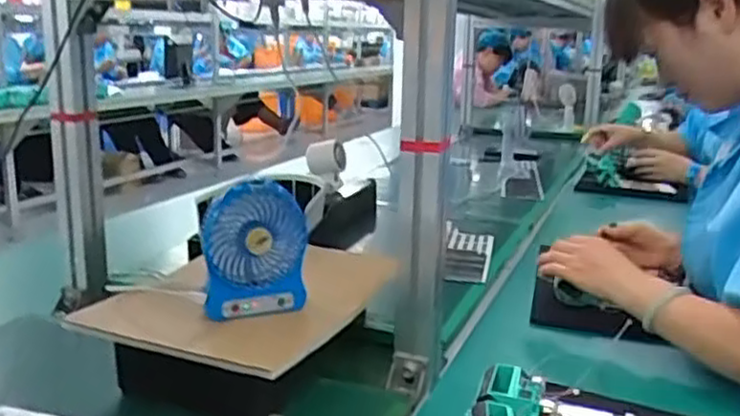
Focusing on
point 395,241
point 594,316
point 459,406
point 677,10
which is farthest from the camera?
point 395,241

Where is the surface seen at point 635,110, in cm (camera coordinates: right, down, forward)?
(93.1, -34.4, 254.3)

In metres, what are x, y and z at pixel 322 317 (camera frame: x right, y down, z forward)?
(-0.049, 0.112, 0.729)

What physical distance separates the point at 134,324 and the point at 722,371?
572 mm

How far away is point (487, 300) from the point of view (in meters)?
0.94

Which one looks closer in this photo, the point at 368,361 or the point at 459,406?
the point at 459,406

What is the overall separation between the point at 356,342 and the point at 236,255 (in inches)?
7.84

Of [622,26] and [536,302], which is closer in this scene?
[622,26]

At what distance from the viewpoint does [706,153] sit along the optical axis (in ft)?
5.04

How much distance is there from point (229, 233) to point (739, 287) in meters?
0.49

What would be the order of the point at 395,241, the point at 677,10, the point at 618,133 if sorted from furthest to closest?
the point at 618,133
the point at 395,241
the point at 677,10

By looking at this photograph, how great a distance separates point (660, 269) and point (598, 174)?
58.4 centimetres

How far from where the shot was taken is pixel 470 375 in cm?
74.0

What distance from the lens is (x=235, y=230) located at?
2.267 ft

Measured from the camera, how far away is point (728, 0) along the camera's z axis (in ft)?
2.39

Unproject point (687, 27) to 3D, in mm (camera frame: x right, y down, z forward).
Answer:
(325, -185, 739)

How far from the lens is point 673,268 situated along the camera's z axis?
101.9 centimetres

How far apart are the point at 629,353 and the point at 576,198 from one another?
0.73m

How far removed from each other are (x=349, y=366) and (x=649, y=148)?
106.2 centimetres

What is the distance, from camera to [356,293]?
2.959 feet

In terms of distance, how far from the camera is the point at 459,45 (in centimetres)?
211.4

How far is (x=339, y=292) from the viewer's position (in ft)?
2.91

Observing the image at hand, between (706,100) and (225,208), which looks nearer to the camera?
(225,208)
